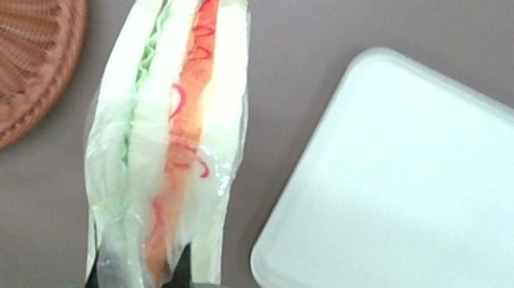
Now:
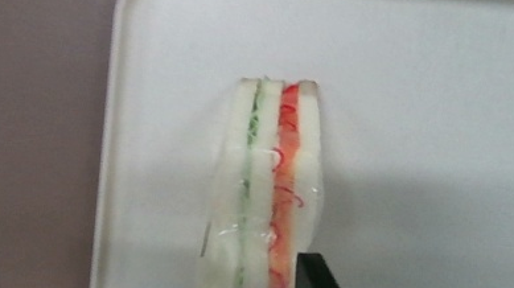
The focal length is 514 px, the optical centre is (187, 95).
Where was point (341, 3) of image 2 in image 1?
[480, 114]
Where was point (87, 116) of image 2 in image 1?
[298, 122]
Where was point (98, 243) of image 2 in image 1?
[279, 202]
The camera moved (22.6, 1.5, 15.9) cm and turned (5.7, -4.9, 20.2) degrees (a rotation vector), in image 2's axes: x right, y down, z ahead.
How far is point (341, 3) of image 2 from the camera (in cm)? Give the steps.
In image 1: (480, 114)
Lens distortion: small
With the camera's turn undone = (480, 114) rotated by (-5.7, 4.9, -20.2) degrees = (537, 51)
Parallax in x = 537 - 341 = 196 px
Pixels from centre = 537 - 187 = 350 px
Depth = (focal length · move right - pixels from centre · move ahead) / parallax = (514 · 22.6 - 350 · 15.9) / 196 = (11616.4 - 5565) / 196 = 6051.4 / 196 = 30.9 cm
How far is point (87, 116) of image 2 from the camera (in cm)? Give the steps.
In image 1: (298, 122)
Lens distortion: small
With the camera's turn undone = (298, 122) rotated by (-5.7, 4.9, -20.2) degrees = (357, 125)
Parallax in x = 357 - 87 = 270 px
Pixels from centre = 357 - 187 = 170 px
Depth = (focal length · move right - pixels from centre · move ahead) / parallax = (514 · 22.6 - 170 · 15.9) / 270 = (11616.4 - 2703) / 270 = 8913.4 / 270 = 33.0 cm
